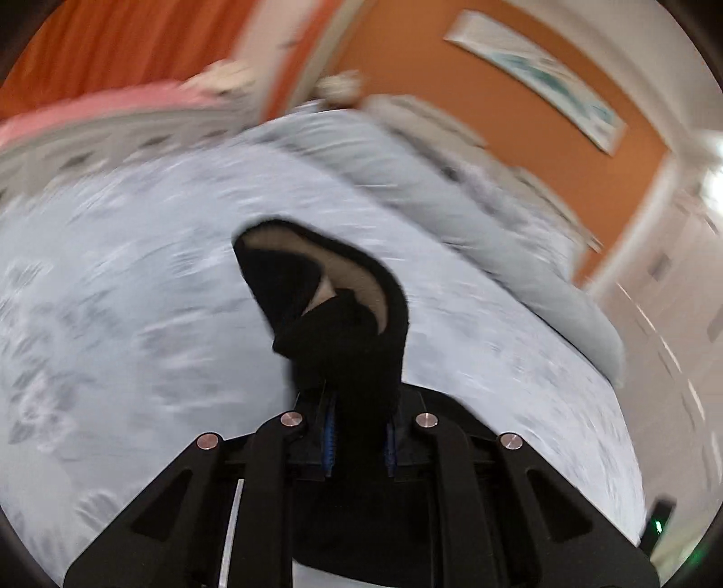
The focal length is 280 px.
distance camera the surface at (344,201) Answer: About 73.2 centimeters.
Estimate how far the surface at (385,175) lies from the surface at (494,284) in the physical scene. Answer: About 51.3 centimeters.
So how far away from us is the surface at (494,284) in this picture? Answer: About 83.8 centimeters.
Quick sanity check: the surface at (435,154) more than 60 centimeters out from the camera? (yes/no) Answer: Yes.
